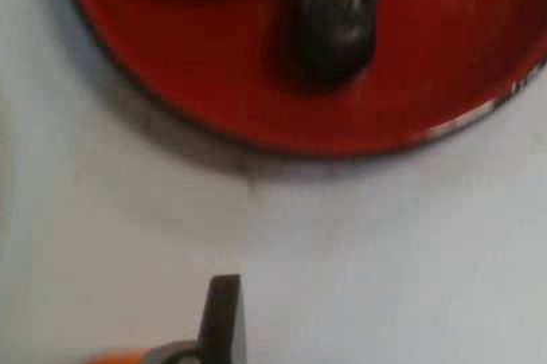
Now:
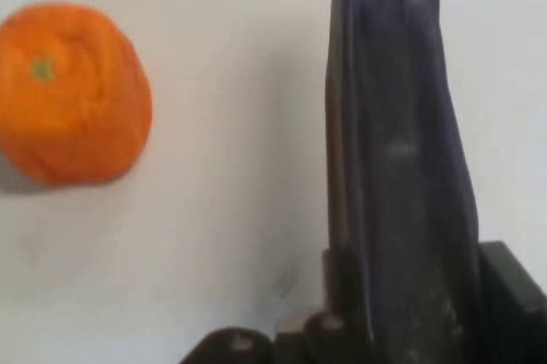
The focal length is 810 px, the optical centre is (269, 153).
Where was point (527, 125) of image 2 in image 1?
out of view
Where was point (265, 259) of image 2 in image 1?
out of view
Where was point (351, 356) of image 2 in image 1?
on the gripper
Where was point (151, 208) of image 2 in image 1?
out of view
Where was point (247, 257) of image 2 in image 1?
out of view
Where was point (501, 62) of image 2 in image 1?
out of view
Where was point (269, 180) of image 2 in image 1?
out of view
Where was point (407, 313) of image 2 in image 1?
out of view
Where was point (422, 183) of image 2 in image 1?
out of view
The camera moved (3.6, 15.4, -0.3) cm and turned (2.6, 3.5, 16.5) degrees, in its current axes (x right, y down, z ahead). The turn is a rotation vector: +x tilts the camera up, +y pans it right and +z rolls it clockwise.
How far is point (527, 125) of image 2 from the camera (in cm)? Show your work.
In image 1: out of view, so can't triangulate
Depth by eye ≈ 32.8 cm
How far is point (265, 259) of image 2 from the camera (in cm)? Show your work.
In image 1: out of view, so can't triangulate
Depth by eye ≈ 30.8 cm
